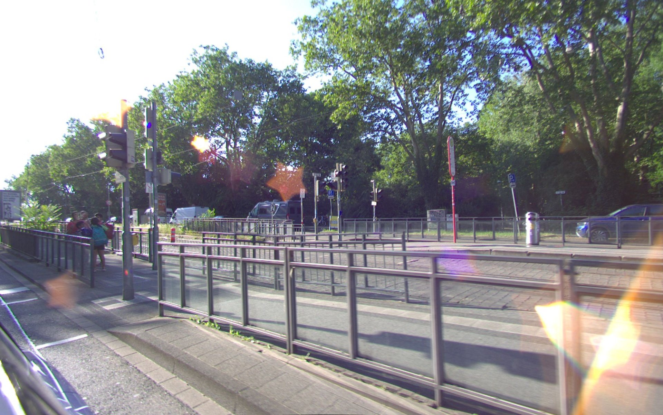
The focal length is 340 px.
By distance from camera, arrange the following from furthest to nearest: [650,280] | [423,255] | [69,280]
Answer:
[423,255] → [69,280] → [650,280]

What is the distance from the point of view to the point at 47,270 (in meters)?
9.64

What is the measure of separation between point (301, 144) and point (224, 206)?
13.7 meters

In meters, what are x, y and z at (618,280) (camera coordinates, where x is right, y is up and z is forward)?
(6.10, -1.51, 7.20)

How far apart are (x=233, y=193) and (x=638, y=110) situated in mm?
38916

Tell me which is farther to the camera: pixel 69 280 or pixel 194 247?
pixel 194 247

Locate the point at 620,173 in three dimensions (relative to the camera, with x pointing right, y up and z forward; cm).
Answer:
(1699, 182, 1991)

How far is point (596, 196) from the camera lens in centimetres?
2108

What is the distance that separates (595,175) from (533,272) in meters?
17.3

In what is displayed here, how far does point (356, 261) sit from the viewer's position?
1103cm

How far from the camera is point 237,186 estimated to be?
45.2 m

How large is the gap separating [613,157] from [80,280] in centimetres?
2604

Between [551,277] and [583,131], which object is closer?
[551,277]

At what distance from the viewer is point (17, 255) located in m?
13.0

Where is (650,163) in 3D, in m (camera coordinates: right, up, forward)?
(25.21, 3.26, 26.84)

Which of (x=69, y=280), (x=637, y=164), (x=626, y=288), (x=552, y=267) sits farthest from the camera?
(x=637, y=164)

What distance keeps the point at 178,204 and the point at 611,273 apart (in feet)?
174

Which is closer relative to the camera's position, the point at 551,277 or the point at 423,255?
the point at 551,277

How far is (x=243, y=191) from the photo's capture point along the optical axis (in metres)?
42.7

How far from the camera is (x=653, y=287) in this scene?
21.3 ft

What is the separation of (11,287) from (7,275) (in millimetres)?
2483

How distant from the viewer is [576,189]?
71.7 feet

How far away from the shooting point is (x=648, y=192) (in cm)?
1990
